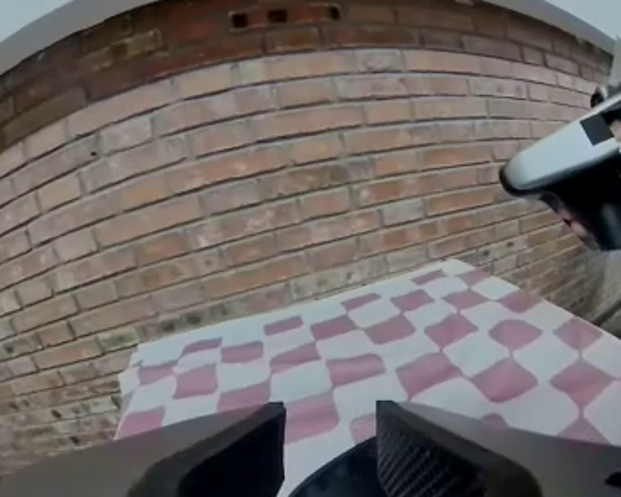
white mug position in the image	Not in frame
